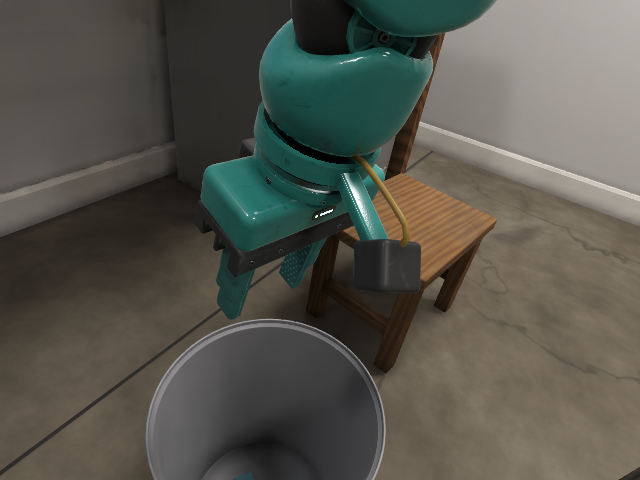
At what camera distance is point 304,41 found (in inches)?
6.60

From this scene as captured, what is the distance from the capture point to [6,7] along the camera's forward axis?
2.585ft

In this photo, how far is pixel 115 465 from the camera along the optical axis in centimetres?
59.2

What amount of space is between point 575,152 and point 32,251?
1.745 meters

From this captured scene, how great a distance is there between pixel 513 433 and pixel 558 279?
0.566 meters

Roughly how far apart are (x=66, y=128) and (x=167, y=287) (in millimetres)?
482

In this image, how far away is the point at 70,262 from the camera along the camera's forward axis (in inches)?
35.99

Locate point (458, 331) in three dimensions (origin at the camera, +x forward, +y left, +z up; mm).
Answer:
(907, -315, -208)

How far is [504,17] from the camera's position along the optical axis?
56.19 inches

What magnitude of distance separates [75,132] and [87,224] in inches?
9.15

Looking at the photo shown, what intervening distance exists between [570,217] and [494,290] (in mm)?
632

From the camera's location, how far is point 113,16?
0.959 m

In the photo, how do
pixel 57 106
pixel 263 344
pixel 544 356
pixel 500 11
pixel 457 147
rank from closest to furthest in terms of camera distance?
pixel 263 344
pixel 544 356
pixel 57 106
pixel 500 11
pixel 457 147

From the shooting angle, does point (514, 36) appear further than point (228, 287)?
Yes

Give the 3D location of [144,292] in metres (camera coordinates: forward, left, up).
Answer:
(0.872, 0.384, -0.115)

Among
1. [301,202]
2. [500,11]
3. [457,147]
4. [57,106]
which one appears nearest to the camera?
[301,202]

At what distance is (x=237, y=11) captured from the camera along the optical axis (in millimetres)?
874

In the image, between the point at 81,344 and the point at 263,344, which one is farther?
the point at 81,344

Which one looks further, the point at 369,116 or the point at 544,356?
the point at 544,356

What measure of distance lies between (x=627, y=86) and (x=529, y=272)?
0.758 m

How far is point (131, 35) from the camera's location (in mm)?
1014

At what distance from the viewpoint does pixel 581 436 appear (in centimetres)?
73.6

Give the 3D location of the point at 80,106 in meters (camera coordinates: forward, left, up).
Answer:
(0.986, 0.592, 0.330)
